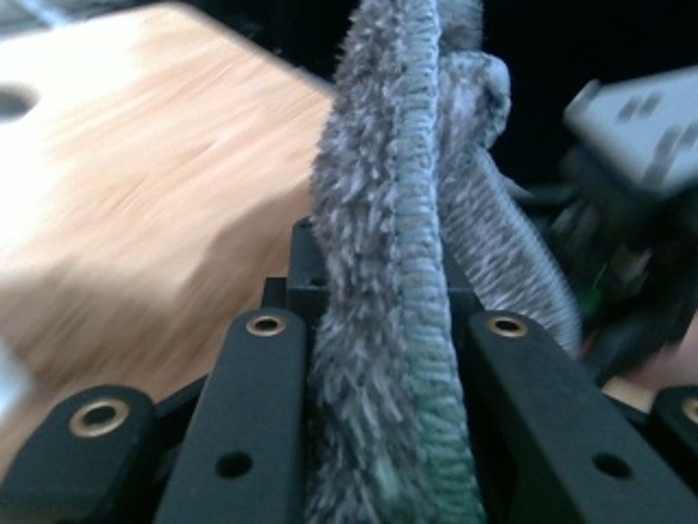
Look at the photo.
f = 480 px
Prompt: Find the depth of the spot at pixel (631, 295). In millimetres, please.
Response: 182

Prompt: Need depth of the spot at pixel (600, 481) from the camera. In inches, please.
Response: 1.9

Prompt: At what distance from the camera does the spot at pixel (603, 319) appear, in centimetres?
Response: 18.8

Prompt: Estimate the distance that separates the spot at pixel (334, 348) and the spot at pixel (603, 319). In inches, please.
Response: 5.9

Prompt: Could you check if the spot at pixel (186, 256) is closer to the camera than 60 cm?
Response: yes

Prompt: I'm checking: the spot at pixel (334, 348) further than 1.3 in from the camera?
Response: yes

